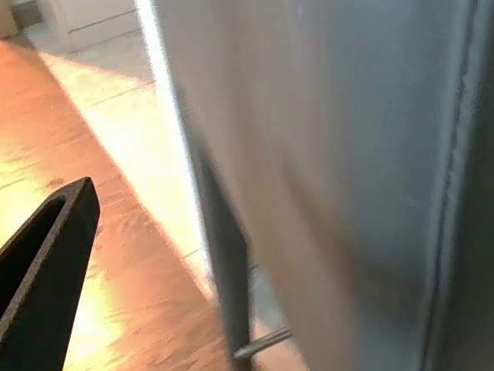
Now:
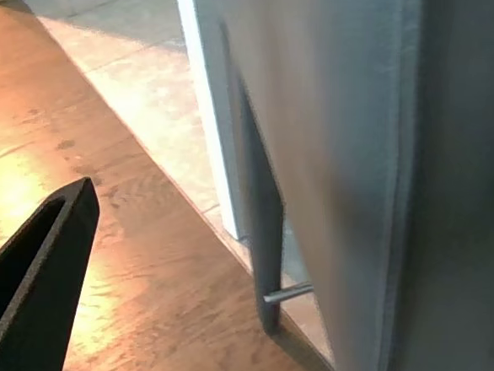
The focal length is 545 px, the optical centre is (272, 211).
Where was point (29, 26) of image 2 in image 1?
[31, 62]
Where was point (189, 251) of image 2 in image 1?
[168, 296]
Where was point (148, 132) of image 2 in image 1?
[137, 172]
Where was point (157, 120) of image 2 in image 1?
[146, 159]
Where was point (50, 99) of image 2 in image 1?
[43, 135]
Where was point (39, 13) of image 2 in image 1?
[41, 50]
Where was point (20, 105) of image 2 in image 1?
[14, 142]
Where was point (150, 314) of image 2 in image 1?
[124, 361]
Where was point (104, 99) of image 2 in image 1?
[96, 138]
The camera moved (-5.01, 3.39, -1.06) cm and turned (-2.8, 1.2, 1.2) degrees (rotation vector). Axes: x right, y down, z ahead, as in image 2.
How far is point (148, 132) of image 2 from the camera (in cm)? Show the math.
In image 1: (137, 172)
Lens distortion: small
Without the rotation = (137, 172) rotated by (2.8, -1.2, -1.2) degrees = (123, 148)
Shift in x = 123 - 148 = -25 px
Pixels from centre = 123 - 272 = -149 px
Depth = (focal length * move right - pixels from centre * move ahead) / shift = (545 * (-5.01) - (-149) * (-1.06)) / (-25) = (-2730.45 - 157.94) / (-25) = -2888.39 / (-25) = 115.5 cm
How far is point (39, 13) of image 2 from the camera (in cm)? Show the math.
In image 1: (41, 50)
Lens distortion: small
Without the rotation = (41, 50) rotated by (2.8, -1.2, -1.2) degrees = (20, 24)
Shift in x = 20 - 39 = -19 px
Pixels from centre = 20 - 272 = -252 px
Depth = (focal length * move right - pixels from centre * move ahead) / shift = (545 * (-5.01) - (-252) * (-1.06)) / (-19) = (-2730.45 - 267.12) / (-19) = -2997.57 / (-19) = 157.8 cm
